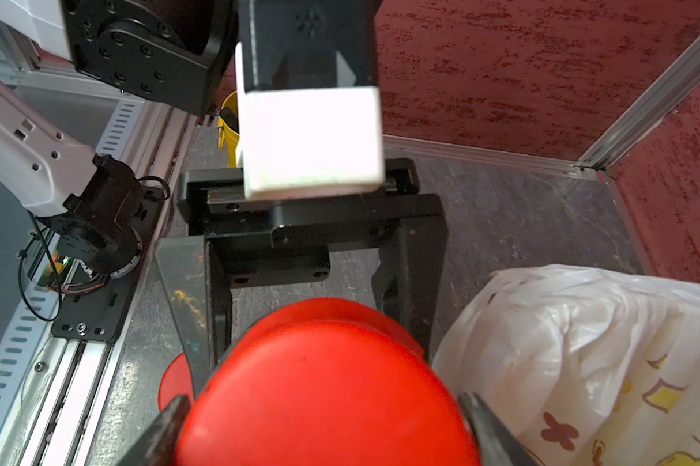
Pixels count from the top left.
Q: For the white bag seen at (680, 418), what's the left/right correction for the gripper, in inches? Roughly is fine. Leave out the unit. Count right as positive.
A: +8
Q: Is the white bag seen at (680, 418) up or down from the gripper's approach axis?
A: down
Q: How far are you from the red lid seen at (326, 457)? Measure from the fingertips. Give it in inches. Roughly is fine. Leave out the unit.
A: 1
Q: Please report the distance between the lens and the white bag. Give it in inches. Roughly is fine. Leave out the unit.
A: 9
